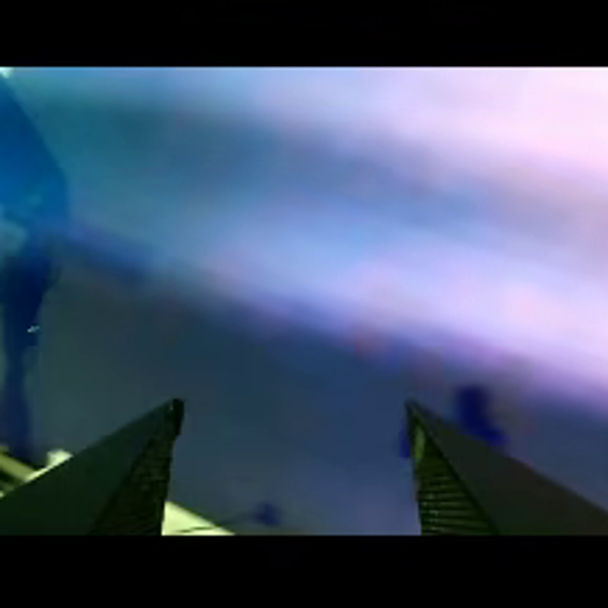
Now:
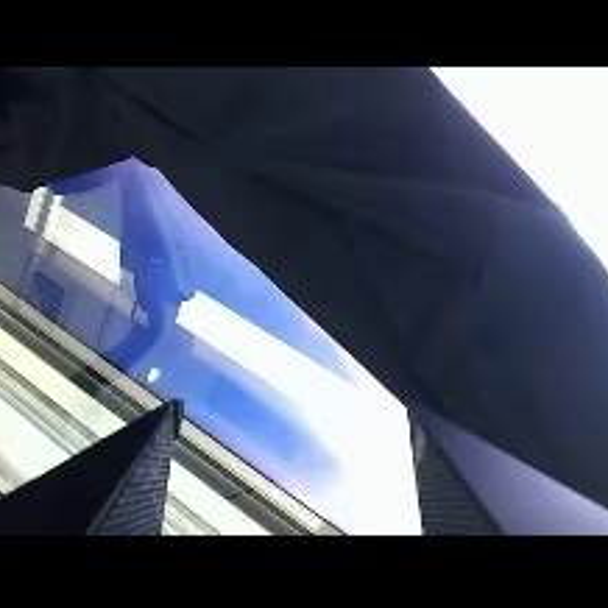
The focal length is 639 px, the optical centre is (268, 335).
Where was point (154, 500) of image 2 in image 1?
on the gripper
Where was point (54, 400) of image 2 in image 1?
out of view
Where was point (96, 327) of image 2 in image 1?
out of view
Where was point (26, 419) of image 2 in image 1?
out of view
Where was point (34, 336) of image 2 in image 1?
out of view
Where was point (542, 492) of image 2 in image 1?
on the gripper
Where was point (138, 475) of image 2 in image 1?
on the gripper
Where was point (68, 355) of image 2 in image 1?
out of view
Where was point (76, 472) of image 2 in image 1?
on the gripper
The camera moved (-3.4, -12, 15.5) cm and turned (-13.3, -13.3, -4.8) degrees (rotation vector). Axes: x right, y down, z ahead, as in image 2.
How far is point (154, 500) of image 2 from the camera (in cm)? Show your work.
Match in image 1: it moves with the camera, so can't triangulate
Depth ≈ 15.2 cm
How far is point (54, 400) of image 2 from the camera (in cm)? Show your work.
Match in image 1: out of view, so can't triangulate
Depth ≈ 54.1 cm
